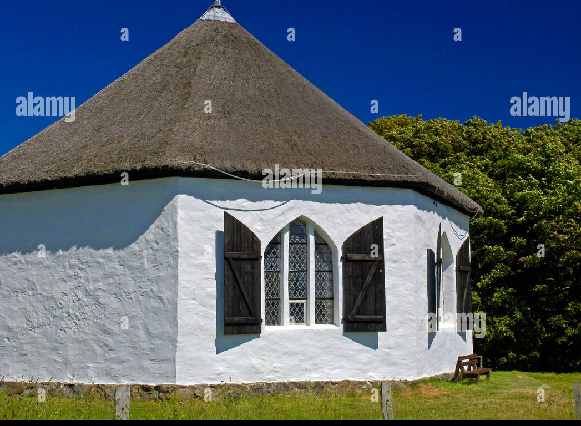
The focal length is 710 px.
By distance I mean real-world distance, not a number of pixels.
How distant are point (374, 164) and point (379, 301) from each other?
2.43 meters

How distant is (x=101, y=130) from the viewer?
42.8ft

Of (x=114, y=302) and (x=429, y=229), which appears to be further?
(x=429, y=229)

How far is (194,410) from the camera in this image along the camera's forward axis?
9688 mm

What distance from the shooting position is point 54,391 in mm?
11602

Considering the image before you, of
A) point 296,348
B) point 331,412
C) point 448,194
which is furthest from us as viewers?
point 448,194

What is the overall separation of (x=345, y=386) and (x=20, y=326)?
5648 mm

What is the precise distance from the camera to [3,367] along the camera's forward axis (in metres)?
12.2

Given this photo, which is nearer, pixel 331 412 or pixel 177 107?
pixel 331 412

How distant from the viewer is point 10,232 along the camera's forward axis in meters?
12.5

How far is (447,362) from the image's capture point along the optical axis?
1408 cm

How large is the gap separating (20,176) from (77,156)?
1065 millimetres

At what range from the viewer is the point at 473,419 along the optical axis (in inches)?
369

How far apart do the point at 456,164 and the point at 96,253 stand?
15.0m

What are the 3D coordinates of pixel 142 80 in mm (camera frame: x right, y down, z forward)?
(-3020, -2709, 14408)

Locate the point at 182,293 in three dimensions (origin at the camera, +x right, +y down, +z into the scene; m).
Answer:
(-1.69, 1.27, 11.10)

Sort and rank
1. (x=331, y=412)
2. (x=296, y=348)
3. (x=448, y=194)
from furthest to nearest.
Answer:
(x=448, y=194) → (x=296, y=348) → (x=331, y=412)

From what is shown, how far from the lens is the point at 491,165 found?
23.5m

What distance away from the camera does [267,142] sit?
12.3 metres

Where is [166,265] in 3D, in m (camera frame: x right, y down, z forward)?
(-1.96, 0.83, 11.19)

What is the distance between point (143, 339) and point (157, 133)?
346cm

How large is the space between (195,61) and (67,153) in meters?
3.29
